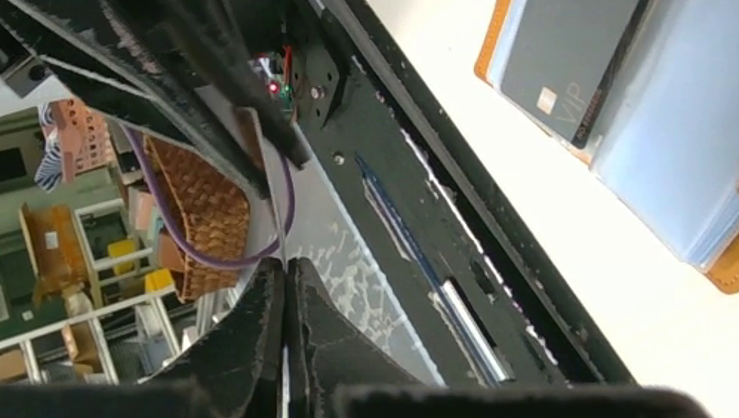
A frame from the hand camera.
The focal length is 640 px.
Estimate the distance between the camera and the surface at (511, 20). I need it in centimeters.
30.6 cm

What's the depth to the surface at (73, 353)? I need it in centimeters.
373.7 cm

I want to know how far the surface at (24, 214) is from the camera. I need it in centimeters.
410.9 cm

Tell me the distance from the camera to the surface at (519, 200). I need it in centimeters.
35.1 cm

I'd like the distance from the camera to the surface at (119, 68). I need it in centimeters.
15.2 cm

Check: the surface at (138, 280) nearer than 200 cm to camera? (yes/no)
No

In this picture, how far from the camera is the surface at (729, 307)? I need it in centimeters.
26.8 cm

Could you tell me how far apart the surface at (511, 20) and the surface at (519, 200) really are? I need it in centimeters.
9.6 cm

